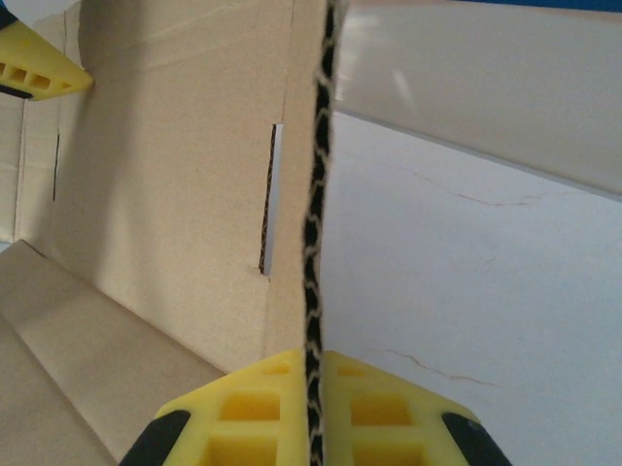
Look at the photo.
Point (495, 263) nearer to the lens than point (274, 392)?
No.
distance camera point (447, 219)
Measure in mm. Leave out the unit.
320
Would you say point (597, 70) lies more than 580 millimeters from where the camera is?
No.
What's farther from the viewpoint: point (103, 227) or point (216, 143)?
point (103, 227)
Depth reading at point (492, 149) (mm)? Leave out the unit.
406
